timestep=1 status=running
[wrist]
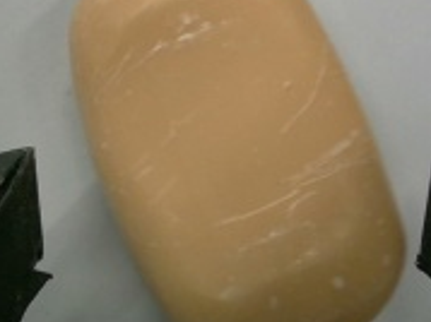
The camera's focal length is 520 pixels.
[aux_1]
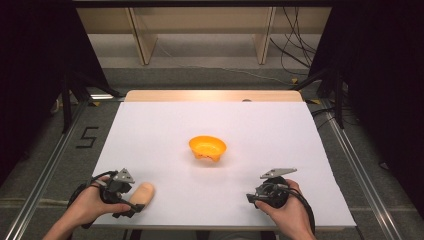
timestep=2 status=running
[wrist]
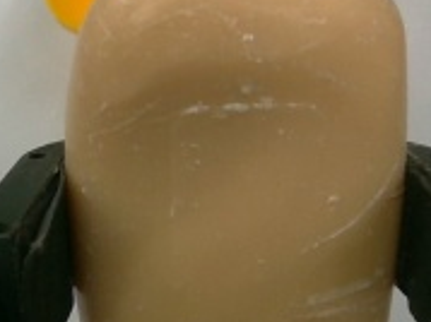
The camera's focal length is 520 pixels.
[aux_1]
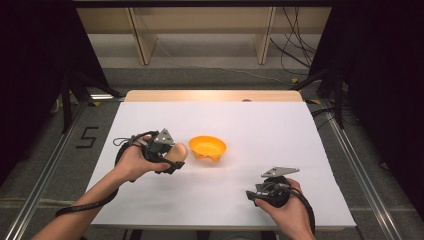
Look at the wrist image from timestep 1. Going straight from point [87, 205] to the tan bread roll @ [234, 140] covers 0.045 metres.
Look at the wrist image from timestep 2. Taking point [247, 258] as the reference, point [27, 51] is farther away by 0.142 metres.
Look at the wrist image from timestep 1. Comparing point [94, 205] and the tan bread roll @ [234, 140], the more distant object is point [94, 205].
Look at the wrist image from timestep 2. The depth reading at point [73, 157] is 0.084 metres.
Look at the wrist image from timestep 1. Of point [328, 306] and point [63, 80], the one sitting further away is point [63, 80].
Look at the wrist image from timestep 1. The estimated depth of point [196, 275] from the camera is 0.096 metres.
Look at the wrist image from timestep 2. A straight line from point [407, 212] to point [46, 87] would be 0.166 metres long.
